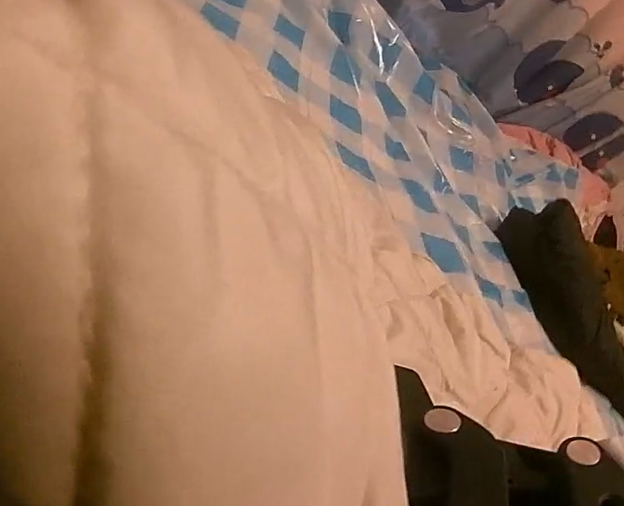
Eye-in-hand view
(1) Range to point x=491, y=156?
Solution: Roughly 94.0 cm from the viewpoint.
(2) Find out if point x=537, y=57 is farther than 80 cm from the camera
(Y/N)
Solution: Y
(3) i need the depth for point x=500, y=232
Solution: I'd estimate 83.9 cm.
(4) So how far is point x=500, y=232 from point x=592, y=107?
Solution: I get 87.5 cm.
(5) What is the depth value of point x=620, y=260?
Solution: Roughly 133.4 cm from the viewpoint.
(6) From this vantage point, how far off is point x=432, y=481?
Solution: Point x=432, y=481 sits about 7.3 cm away.
